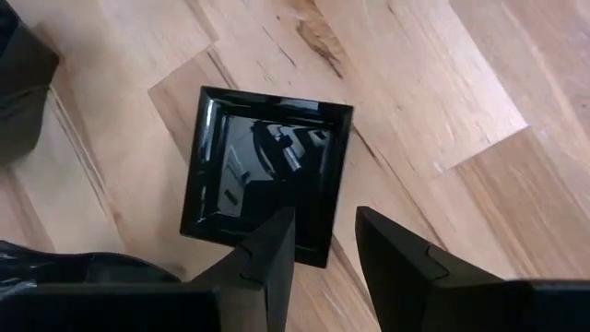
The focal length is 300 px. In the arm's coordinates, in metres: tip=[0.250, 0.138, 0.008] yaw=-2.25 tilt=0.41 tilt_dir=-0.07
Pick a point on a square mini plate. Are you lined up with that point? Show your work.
Square mini plate: at (271, 141)
Going straight down, the gripper lands at: (336, 209)
Error right in the picture ≈ -0.029 m
Error up in the picture ≈ 0.029 m
Picture right, in the arm's axes = (cos(yaw), sin(yaw)) = (cos(-2.25), sin(-2.25)) = (-0.628, -0.778)
Picture up, in the arm's axes = (-sin(yaw), cos(yaw)) = (0.778, -0.628)
Move = error right * picture right + error up * picture up = -0.029 * (-0.628, -0.778) + 0.029 * (0.778, -0.628) = (0.041, 0.004) m
Goal = tip + move = (0.250, 0.138) + (0.041, 0.004) = (0.291, 0.142) m
Distance to move = sqrt(0.041^2 + 0.004^2) = 0.041 m
Lined up (within 0.02 m)? 0.041 >= 0.02, so no
